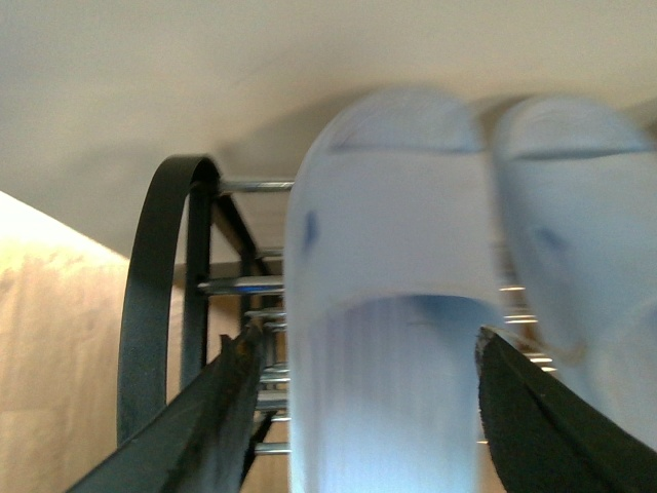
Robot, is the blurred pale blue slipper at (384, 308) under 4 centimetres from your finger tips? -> No.
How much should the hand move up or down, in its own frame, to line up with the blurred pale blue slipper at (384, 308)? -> 5.0 centimetres down.
